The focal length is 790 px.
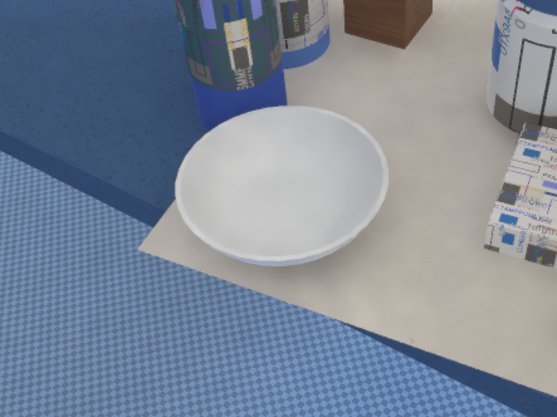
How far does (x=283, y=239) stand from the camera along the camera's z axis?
1.466 feet

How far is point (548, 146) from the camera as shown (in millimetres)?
448

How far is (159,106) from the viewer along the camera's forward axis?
54.2 cm

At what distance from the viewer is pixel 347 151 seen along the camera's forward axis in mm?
468

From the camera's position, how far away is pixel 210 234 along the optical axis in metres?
0.436

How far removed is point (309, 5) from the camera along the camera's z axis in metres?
0.524

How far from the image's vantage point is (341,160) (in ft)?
1.544
